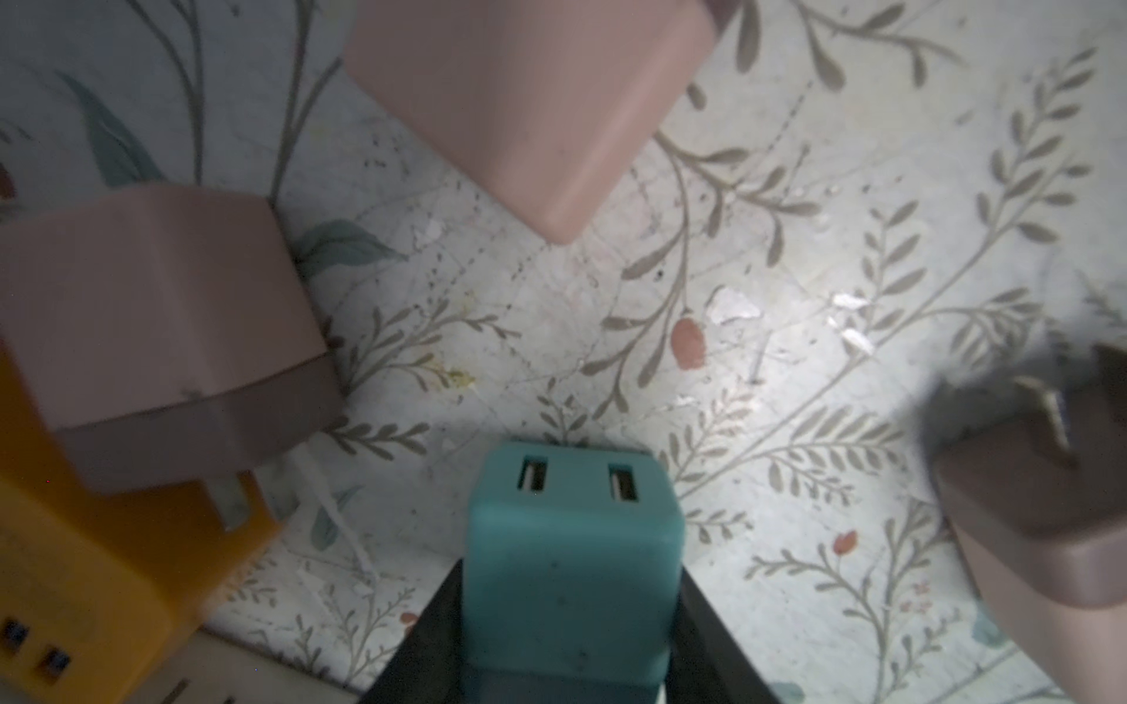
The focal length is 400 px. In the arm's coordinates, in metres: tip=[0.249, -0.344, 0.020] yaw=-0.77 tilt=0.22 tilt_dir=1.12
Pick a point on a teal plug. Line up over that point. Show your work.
Teal plug: at (570, 518)
Where the gripper would land: (563, 574)
Error right in the image ≈ 0.003 m
Error up in the image ≈ 0.028 m
Image right, in the arm's axes = (cos(yaw), sin(yaw)) = (cos(-0.77), sin(-0.77)) = (0.718, -0.696)
Image up, in the arm's axes = (-sin(yaw), cos(yaw)) = (0.696, 0.718)
Move = error right × image right + error up × image up = 0.003 × (0.718, -0.696) + 0.028 × (0.696, 0.718) = (0.022, 0.018) m
Target = tip + move = (0.249, -0.344) + (0.022, 0.018) = (0.271, -0.326) m
Distance to move = √(0.022² + 0.018²) = 0.028 m
Already lined up (within 0.02 m)? 0.028 ≥ 0.02, so no
